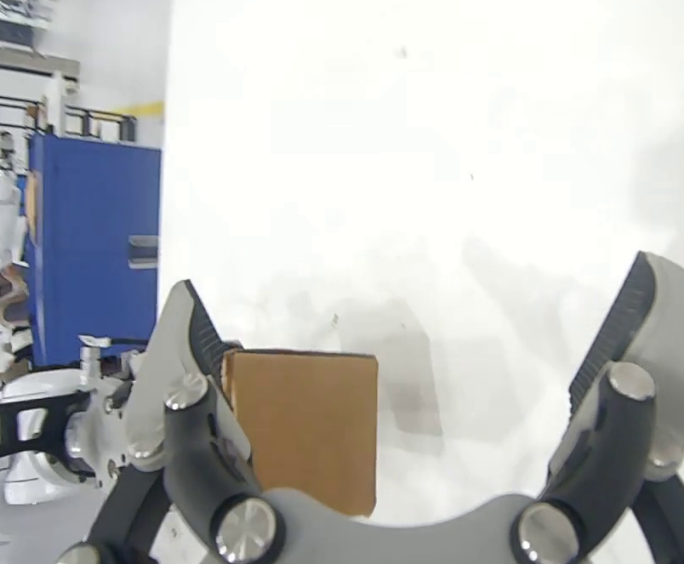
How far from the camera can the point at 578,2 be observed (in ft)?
0.574

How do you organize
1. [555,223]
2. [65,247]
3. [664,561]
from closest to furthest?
1. [664,561]
2. [555,223]
3. [65,247]

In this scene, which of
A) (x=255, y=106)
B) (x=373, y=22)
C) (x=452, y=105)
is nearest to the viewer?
(x=452, y=105)

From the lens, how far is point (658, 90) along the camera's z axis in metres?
0.153

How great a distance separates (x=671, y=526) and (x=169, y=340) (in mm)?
110

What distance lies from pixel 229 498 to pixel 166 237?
2.191 feet

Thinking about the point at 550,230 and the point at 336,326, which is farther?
the point at 336,326

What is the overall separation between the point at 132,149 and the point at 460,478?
4.192 ft

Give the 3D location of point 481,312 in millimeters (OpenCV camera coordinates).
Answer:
(82, 18, 229)

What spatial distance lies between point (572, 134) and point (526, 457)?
168 millimetres

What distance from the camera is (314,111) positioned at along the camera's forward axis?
13.67 inches

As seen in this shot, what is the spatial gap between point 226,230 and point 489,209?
349 millimetres

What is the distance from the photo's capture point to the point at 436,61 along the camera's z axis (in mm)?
244

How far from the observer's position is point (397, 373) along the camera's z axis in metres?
0.284

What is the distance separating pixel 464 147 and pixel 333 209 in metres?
0.128

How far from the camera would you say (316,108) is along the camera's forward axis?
0.343 m

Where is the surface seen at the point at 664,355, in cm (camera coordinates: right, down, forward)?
(6.1, 1.4, 7.0)

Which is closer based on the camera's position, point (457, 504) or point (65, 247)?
point (457, 504)

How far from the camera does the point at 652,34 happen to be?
0.153 metres

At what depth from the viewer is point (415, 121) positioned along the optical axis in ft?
0.853

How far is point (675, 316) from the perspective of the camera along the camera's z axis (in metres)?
0.071

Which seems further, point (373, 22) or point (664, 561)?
point (373, 22)

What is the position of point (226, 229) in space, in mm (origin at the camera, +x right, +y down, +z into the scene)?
(-132, -62, 494)
